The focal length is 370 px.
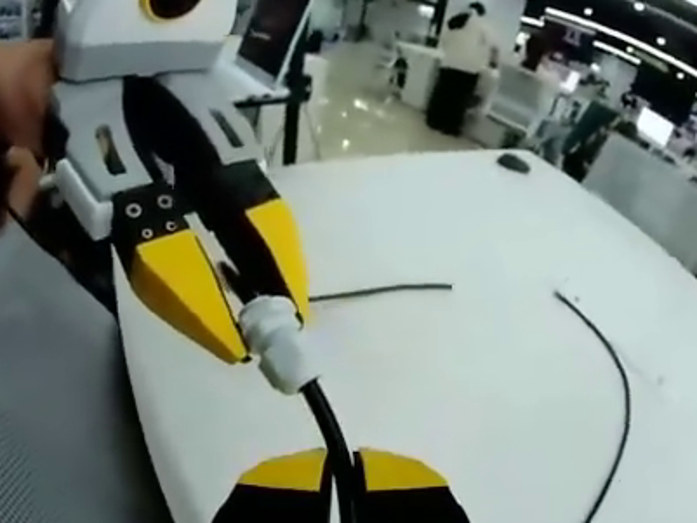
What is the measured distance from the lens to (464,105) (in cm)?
340.6

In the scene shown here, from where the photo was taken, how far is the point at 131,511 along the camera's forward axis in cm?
20.3

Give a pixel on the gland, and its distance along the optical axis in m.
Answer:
[275,341], 0.113 m

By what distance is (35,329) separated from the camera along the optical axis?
8.58 inches

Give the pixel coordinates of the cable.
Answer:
[331,423]

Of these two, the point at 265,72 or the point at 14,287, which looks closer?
the point at 14,287

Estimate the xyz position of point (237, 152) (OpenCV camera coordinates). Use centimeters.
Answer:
(-4.5, -4.5, 14.2)

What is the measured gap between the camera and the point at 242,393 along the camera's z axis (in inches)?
12.30

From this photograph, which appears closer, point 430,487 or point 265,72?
point 430,487

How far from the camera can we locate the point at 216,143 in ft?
0.452

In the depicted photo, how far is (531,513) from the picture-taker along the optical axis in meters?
0.247

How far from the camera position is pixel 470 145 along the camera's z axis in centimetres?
348.2

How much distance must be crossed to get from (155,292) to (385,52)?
5.657 meters

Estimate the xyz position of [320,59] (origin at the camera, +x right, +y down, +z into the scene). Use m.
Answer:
(-0.148, -1.166, 1.893)

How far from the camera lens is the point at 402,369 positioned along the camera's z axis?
1.197 ft

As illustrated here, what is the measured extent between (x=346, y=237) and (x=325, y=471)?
45.6cm

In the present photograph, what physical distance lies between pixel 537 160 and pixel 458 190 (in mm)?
542

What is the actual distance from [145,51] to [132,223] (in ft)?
0.257

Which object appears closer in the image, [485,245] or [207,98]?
[207,98]
